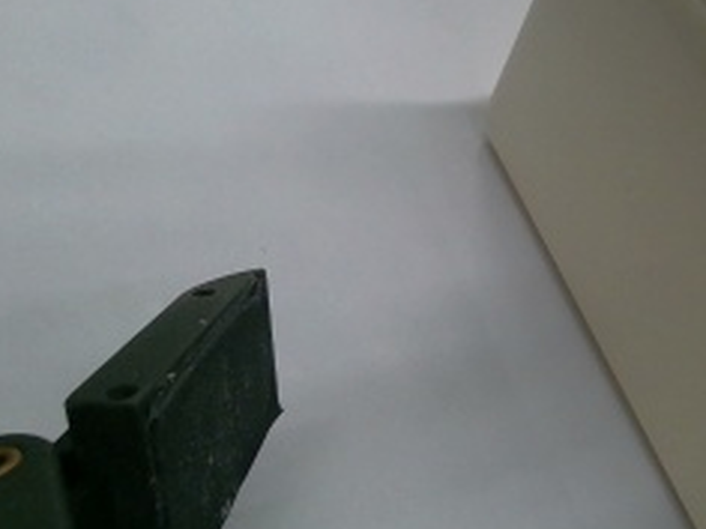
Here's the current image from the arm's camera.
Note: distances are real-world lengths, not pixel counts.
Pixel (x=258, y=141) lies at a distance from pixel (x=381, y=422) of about 3.4in.
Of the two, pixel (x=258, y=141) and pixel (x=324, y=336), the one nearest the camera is pixel (x=324, y=336).
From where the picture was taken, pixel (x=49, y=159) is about 6.7in away.
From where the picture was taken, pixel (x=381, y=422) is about 5.9in away.
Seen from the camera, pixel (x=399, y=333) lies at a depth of 6.4in.
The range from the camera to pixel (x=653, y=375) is 6.3in.
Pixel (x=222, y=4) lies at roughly 8.5in from the camera.
